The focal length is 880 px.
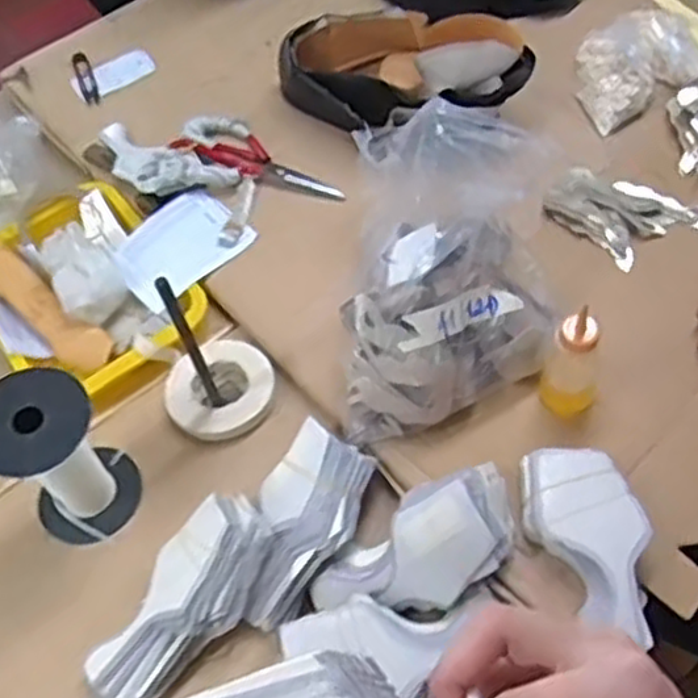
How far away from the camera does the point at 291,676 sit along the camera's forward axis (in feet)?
1.004

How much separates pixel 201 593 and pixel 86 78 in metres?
0.717

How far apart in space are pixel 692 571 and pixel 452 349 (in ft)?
0.930

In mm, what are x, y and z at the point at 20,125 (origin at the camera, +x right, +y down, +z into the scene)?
(-382, -261, 1054)

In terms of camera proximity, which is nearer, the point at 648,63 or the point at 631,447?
the point at 631,447

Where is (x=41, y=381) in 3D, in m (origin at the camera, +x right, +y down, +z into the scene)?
(-0.254, 0.027, 0.752)

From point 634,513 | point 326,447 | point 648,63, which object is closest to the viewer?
point 634,513

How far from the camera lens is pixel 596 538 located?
0.720m

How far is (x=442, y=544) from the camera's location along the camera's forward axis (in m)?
0.748

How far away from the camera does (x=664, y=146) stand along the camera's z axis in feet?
3.330

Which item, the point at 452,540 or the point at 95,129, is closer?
the point at 452,540

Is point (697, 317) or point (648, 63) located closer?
point (697, 317)

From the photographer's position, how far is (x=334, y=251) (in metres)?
0.954

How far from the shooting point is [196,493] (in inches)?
34.27

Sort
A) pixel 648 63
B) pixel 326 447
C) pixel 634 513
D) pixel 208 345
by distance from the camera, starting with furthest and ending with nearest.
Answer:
pixel 648 63 → pixel 208 345 → pixel 326 447 → pixel 634 513

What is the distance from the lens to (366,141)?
90.3 centimetres

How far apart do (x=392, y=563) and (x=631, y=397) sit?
28.5 cm

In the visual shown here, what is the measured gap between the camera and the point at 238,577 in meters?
0.759

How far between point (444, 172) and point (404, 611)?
38.2 centimetres

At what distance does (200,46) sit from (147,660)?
0.771m

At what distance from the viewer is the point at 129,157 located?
3.358 feet

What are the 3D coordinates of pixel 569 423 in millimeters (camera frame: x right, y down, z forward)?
(217, 74, 855)

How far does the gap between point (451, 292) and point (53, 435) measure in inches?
14.22
